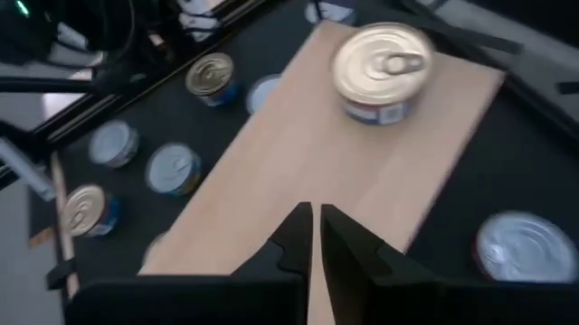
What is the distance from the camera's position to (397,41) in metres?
0.250

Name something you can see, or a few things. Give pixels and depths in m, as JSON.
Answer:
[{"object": "tin", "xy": [525, 246], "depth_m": 0.305}]

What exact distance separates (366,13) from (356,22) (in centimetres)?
2.5

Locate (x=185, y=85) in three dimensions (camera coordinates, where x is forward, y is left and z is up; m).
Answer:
(0.578, 0.209, 0.157)

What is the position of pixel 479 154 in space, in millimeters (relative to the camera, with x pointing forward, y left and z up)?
(376, -245, 12)

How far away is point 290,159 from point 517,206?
0.278 meters

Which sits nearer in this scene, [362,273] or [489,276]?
[362,273]

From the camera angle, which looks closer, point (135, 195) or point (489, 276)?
point (489, 276)

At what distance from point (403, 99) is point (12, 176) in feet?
2.558

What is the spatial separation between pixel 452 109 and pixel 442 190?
0.149 meters

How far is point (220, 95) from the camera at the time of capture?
50.5cm

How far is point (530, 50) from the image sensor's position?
1.268m

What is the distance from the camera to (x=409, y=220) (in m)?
0.236

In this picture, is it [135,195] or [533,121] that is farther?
[135,195]

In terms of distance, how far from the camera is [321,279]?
0.238 m

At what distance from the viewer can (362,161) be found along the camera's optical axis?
0.869 ft

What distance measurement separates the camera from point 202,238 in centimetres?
28.1

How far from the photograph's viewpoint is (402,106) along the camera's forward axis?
0.789 feet
